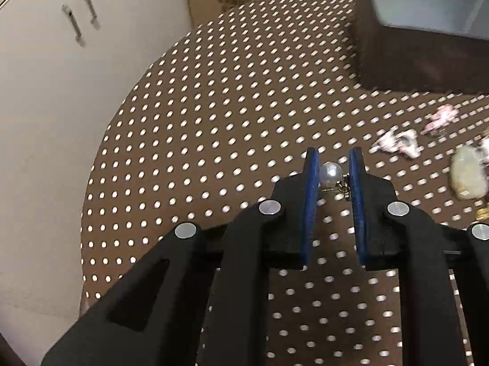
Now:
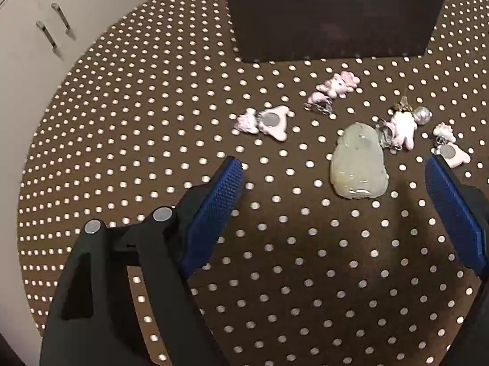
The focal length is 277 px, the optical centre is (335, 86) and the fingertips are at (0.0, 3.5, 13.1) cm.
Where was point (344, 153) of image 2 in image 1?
[460, 167]
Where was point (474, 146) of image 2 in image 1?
out of view
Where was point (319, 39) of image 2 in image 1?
[423, 77]
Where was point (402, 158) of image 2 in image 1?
out of view
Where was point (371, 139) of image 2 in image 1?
[474, 157]
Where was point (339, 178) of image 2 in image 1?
[459, 184]
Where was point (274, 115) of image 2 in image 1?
[404, 138]
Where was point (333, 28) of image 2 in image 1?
[433, 70]
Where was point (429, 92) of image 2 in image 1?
out of view
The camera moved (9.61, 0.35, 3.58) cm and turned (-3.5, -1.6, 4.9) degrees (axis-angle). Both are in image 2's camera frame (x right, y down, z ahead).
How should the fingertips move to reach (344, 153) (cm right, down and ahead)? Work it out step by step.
Match in image 1: (460, 167)
Lens distortion: too large to triangulate
Depth by eye ≈ 14.6 cm
Right of the camera = (x - centre x) * depth / focal length = (344 - 335) * 14.6 / 277 = 0.5 cm
Down from the camera = (y - centre y) * depth / focal length = (153 - 86) * 14.6 / 277 = 3.5 cm
Offset = (right, down, depth) - fingertips = (0.5, 3.5, 14.6) - (0.0, 3.5, 13.1) = (0.5, 0.0, 1.5) cm
Is that point where the fingertips would close? maybe
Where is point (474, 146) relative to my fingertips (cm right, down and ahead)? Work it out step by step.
Match in image 1: out of view, so can't triangulate
Depth by eye ≈ 16.1 cm
Right of the camera ≈ 9.1 cm
Down from the camera ≈ 3.9 cm
Offset = (right, down, depth) - fingertips = (9.1, 3.9, 16.1) - (0.0, 3.5, 13.1) = (9.1, 0.4, 3.0) cm
Is that point where the fingertips would close? no
